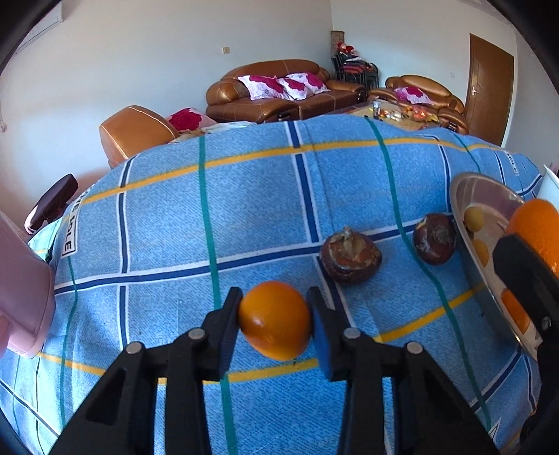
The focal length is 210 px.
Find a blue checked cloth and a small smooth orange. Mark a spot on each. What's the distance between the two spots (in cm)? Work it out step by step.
Blue checked cloth: at (257, 198), depth ≈ 15.9 cm
Small smooth orange: at (274, 315), depth ≈ 9.1 cm
Gap in the image plane ≈ 6.6 cm
Depth gap = 15.9 - 9.1 = 6.8 cm
Straight-line distance = √(gap in the image plane² + depth gap²) = √(6.6² + 6.8²) = 9.5 cm
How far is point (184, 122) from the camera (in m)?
1.41
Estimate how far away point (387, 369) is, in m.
0.06
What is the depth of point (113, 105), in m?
1.27
